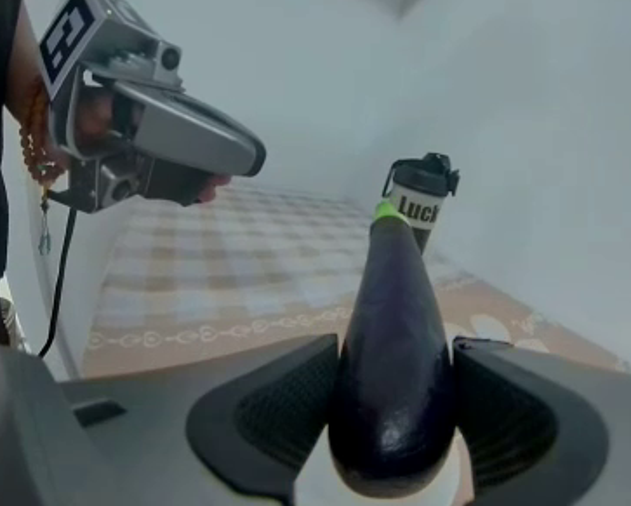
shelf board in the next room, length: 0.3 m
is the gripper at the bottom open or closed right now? it's closed around something, with a jaw pressed against each side.
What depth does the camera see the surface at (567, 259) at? 33.1 cm
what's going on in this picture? a gripper is holding a dark purple eggplant-like object with a green tip over a checkered cloth, with a black-lidded cup behind it and someone's hand on another grey gripper device at the left.
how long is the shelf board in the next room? 0.3 m
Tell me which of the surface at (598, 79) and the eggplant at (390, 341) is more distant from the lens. the surface at (598, 79)
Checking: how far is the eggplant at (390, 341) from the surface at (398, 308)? 1.5 cm
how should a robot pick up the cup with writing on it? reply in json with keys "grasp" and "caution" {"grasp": "close the jaws around the sides of the body, below the lid", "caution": "keep it upright in case there's liquid inside"}
